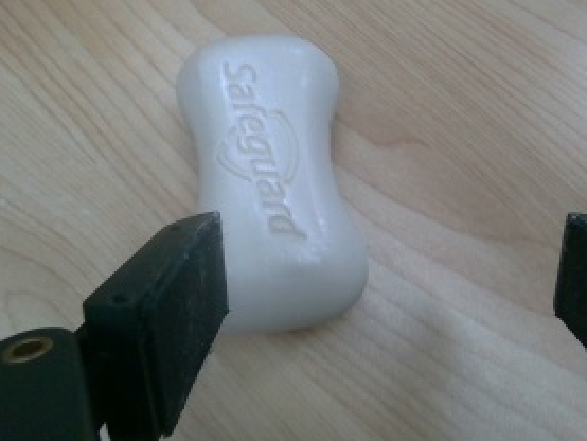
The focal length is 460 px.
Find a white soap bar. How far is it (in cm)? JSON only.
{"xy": [257, 81], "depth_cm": 13.4}
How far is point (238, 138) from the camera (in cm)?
12.7
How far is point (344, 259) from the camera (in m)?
0.125
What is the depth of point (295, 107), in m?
0.134
